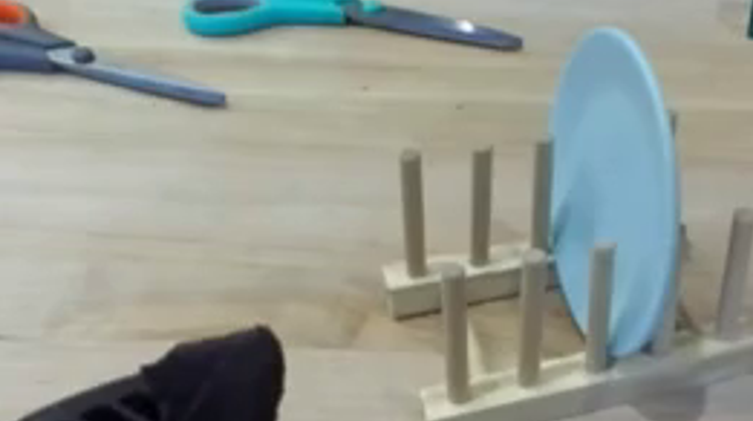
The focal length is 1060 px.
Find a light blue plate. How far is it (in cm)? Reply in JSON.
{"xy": [613, 139], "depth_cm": 35.6}
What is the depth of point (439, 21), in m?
0.593
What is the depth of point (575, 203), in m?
0.400
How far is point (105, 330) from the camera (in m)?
0.414
